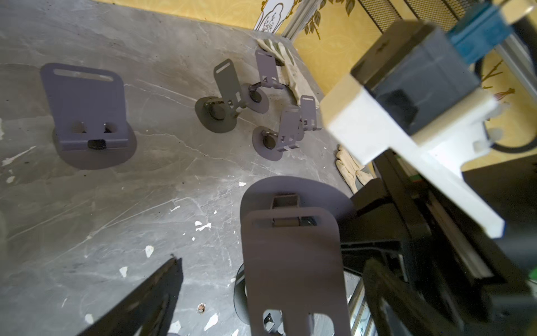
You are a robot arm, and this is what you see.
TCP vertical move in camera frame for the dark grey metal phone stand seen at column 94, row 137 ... Up
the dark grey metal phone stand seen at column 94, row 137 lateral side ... Left
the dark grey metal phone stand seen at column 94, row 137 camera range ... 21.5 centimetres
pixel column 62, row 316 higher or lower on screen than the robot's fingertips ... Lower
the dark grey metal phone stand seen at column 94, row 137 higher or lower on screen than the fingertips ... Higher
